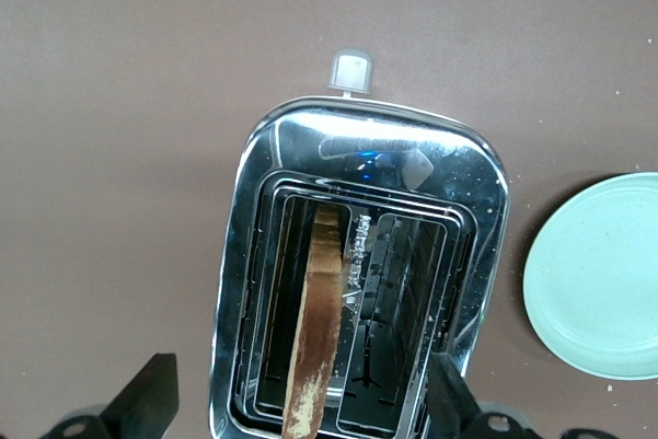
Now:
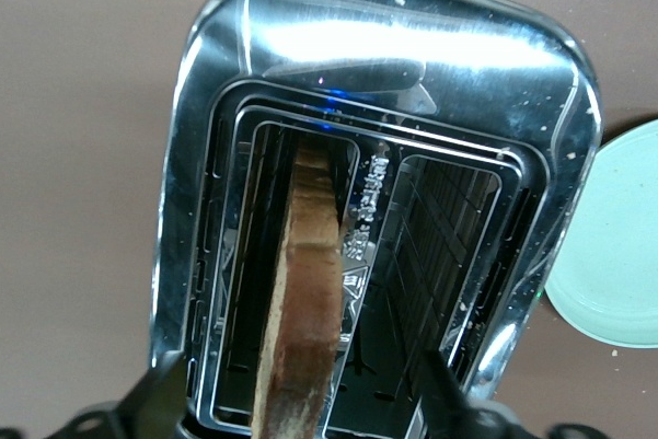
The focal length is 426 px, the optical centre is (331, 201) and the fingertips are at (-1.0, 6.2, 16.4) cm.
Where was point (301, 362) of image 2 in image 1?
[316, 343]
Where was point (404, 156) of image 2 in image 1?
[380, 214]
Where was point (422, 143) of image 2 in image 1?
[393, 206]
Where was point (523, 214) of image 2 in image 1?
[467, 251]
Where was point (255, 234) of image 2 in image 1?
[286, 273]
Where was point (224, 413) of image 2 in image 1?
[263, 408]
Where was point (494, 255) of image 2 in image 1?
[448, 280]
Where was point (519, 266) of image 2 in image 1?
[465, 288]
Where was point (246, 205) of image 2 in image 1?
[280, 251]
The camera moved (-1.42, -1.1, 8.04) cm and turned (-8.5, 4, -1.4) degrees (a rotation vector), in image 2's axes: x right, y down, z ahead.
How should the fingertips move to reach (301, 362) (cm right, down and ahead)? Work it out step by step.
Match in image 1: (316, 343)
Lens distortion: small
With the camera's turn undone = (316, 343) rotated by (8.5, -4, 1.4) degrees = (285, 275)
Disparity in y = 275 − 362 = -87 px
Pixels from centre = 275 − 201 = 74 px
Depth = (focal length × move down − pixels from centre × move ahead) / disparity = (426 × (-1.1) − 74 × 8.04) / (-87) = (-468.6 − 594.96) / (-87) = -1063.56 / (-87) = 12.2 cm
Right of the camera = (x − centre x) × depth / focal length = (301 − 331) × 12.2 / 426 = -0.9 cm
Down from the camera = (y − centre y) × depth / focal length = (362 − 201) × 12.2 / 426 = 4.6 cm
Offset = (right, down, depth) − fingertips = (-0.9, 4.6, 12.2) − (-1.0, 6.2, 16.4) = (0.1, -1.6, -4.2) cm
Between the fingers? no
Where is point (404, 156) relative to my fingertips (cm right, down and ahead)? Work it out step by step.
Match in image 1: (380, 214)
Lens distortion: small
With the camera's turn undone = (380, 214) rotated by (8.5, -4, 1.4) degrees = (351, 151)
Disparity in x = 351 − 404 = -53 px
Pixels from centre = 351 − 331 = 20 px
Depth = (focal length × move right − pixels from centre × move ahead) / disparity = (426 × (-1.42) − 20 × 8.04) / (-53) = (-604.92 − 160.8) / (-53) = -765.72 / (-53) = 14.4 cm
Right of the camera = (x − centre x) × depth / focal length = (404 − 331) × 14.4 / 426 = 2.5 cm
Down from the camera = (y − centre y) × depth / focal length = (156 − 201) × 14.4 / 426 = -1.5 cm
Offset = (right, down, depth) − fingertips = (2.5, -1.5, 14.4) − (-1.0, 6.2, 16.4) = (3.5, -7.7, -2.0) cm
Between the fingers? no
